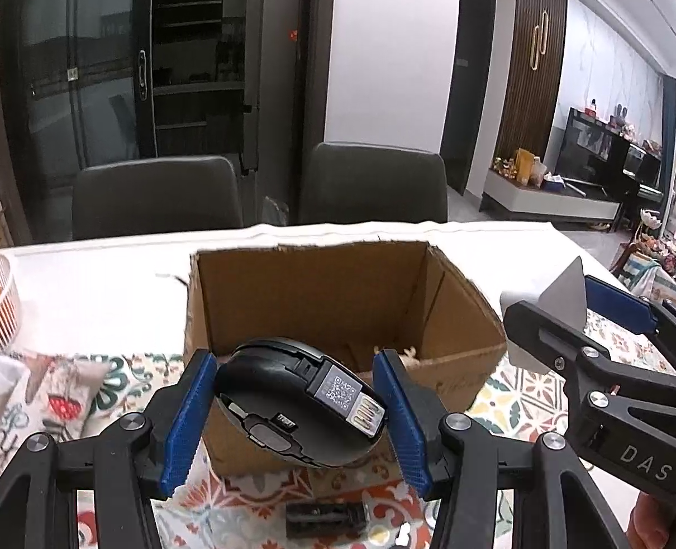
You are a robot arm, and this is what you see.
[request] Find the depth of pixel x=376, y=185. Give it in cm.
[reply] 83 cm or so.
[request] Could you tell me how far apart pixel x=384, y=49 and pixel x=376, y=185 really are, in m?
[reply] I get 0.80 m.
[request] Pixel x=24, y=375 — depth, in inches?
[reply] Maybe 8 in.
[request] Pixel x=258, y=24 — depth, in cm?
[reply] It's about 118 cm away.
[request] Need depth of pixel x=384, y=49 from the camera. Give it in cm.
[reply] The depth is 119 cm.
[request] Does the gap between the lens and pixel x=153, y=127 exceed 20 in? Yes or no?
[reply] Yes
